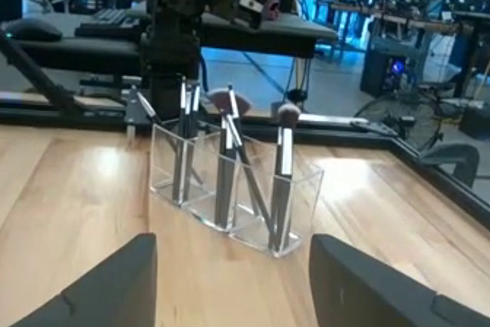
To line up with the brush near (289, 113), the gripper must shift right.
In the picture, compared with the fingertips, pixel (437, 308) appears lower.
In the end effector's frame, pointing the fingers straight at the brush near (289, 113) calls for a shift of 9 centimetres to the right and 6 centimetres down.
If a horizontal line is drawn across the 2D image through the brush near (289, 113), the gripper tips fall below it.
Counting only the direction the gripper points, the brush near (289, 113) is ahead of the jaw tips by 37 centimetres.
